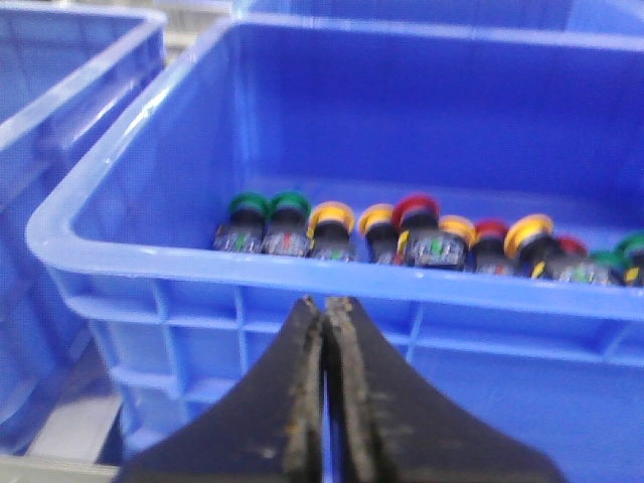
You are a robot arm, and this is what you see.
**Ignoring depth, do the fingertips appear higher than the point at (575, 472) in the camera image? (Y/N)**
Y.

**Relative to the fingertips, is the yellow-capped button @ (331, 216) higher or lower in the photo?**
The yellow-capped button @ (331, 216) is higher in the photo.

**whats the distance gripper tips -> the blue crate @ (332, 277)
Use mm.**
56 mm, roughly.

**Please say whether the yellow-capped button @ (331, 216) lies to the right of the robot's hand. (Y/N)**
Y

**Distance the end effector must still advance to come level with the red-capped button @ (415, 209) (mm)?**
279 mm in the pointing direction.

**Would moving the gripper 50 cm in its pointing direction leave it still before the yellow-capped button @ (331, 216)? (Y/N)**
N

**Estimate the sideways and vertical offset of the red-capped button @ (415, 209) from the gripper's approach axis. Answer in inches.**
Shift 3.1 in right and 2.3 in down.

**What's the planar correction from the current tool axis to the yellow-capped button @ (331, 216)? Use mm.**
It's 12 mm right and 69 mm down.

